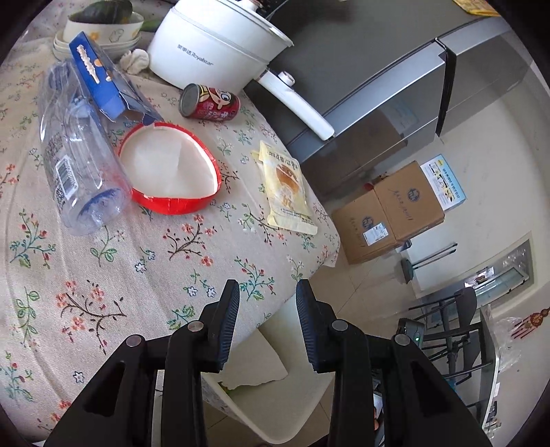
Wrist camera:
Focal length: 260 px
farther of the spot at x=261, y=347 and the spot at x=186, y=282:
spot at x=261, y=347
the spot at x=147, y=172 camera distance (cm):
18
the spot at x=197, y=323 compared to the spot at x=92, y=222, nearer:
spot at x=197, y=323
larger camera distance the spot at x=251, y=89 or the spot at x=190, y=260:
spot at x=251, y=89
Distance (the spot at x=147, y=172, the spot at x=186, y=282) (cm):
11
